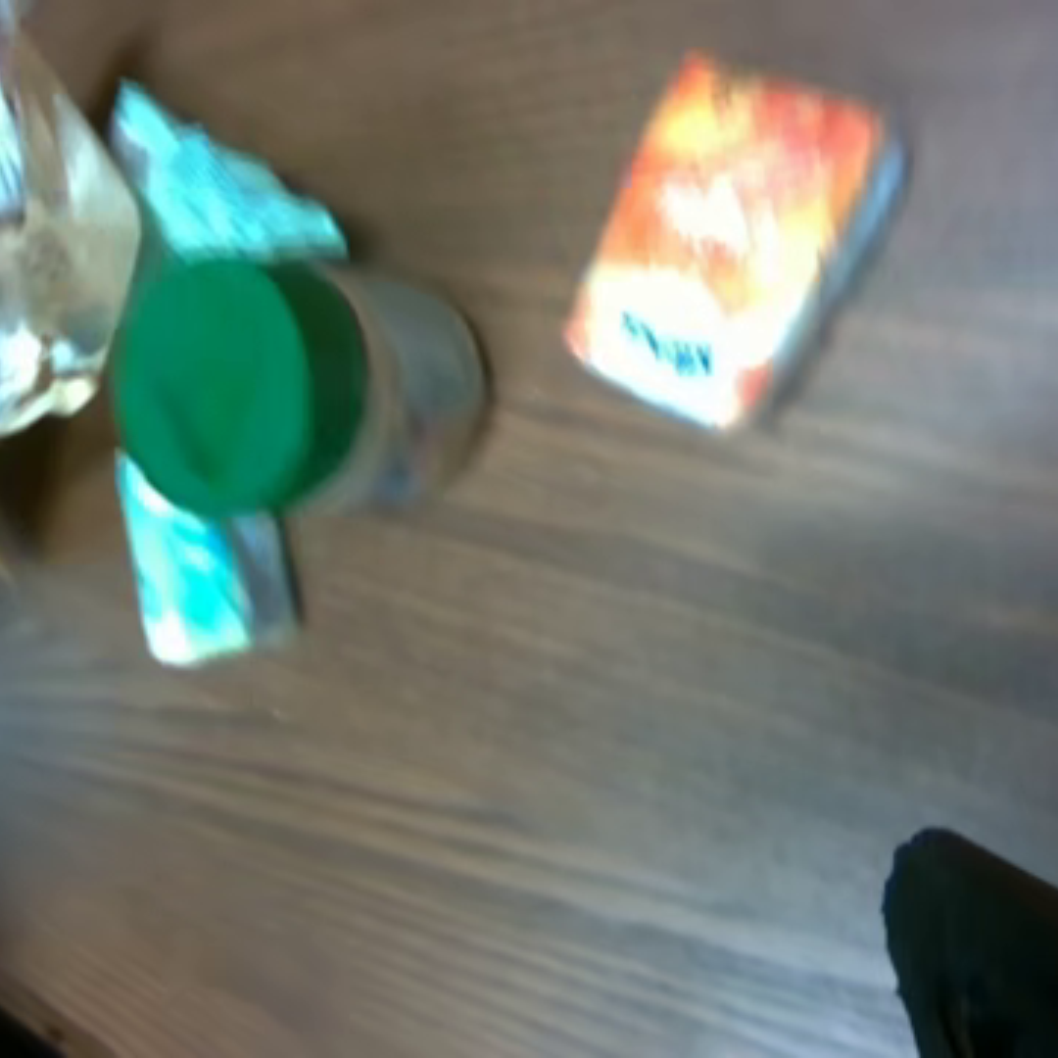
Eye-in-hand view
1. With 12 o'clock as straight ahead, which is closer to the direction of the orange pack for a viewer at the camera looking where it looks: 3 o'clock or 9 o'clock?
3 o'clock
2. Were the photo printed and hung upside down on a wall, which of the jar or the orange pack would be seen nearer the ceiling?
the jar
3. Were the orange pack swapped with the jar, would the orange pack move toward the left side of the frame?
yes
